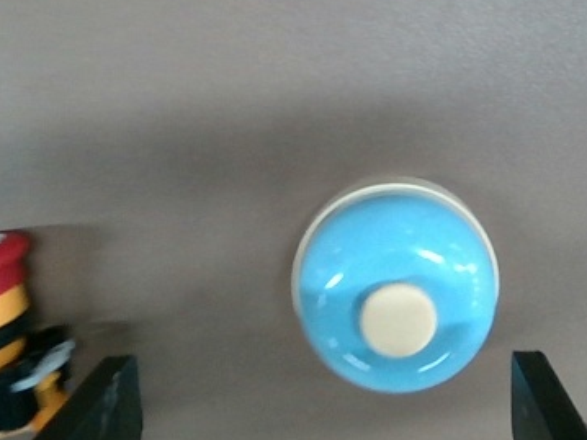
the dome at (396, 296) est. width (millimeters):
59
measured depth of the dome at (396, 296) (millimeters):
167
